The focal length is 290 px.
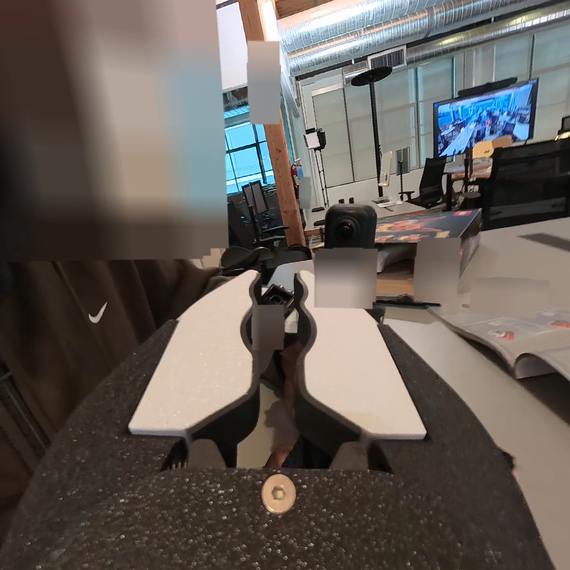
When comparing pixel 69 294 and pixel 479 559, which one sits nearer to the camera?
pixel 479 559

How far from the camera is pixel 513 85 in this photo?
4939mm

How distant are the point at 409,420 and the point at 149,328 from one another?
13.88 inches

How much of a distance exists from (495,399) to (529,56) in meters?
7.336

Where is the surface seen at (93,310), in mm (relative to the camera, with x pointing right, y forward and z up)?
(-189, 279, -26)

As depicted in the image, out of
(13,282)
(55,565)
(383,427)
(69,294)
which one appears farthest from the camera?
(69,294)

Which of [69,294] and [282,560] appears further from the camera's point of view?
[69,294]

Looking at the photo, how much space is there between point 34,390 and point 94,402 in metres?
0.196

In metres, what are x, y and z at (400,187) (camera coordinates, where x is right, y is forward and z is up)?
(1.706, 4.355, 1.438)

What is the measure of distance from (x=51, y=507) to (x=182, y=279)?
1.293 feet

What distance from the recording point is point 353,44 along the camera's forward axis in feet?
14.364

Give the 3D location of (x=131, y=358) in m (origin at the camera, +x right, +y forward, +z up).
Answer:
(-0.043, 0.079, -0.021)

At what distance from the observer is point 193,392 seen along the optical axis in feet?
0.230

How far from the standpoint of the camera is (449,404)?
0.070 metres

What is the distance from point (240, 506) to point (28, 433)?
224mm

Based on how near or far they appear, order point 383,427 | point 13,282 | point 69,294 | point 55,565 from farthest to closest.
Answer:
point 69,294, point 13,282, point 383,427, point 55,565

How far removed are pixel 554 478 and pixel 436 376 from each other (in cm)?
20.3

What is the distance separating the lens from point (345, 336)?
0.090 m

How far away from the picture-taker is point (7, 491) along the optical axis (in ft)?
0.554

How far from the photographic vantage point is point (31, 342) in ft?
0.693

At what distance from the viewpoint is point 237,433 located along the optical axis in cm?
7.2

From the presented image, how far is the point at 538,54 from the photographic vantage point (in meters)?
5.014
